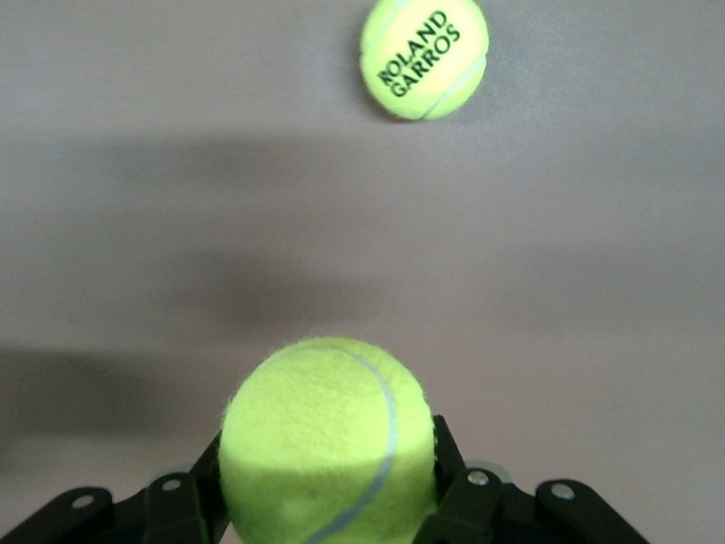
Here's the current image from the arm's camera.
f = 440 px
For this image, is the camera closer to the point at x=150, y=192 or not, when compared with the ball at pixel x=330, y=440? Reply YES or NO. NO
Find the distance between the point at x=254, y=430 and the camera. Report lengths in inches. 4.7 inches
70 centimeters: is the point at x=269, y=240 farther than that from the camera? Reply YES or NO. NO
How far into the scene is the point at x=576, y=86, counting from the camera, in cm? 27.5 centimeters
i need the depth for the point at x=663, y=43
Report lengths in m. 0.269 meters
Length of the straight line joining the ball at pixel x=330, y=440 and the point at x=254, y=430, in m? 0.022 meters
